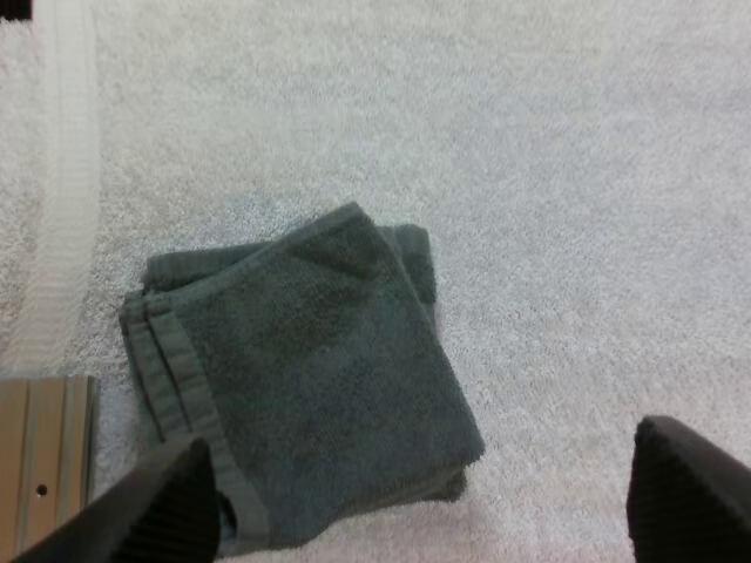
the towel - width (metres): 0.14
distance from camera to the towel (metres): 0.36
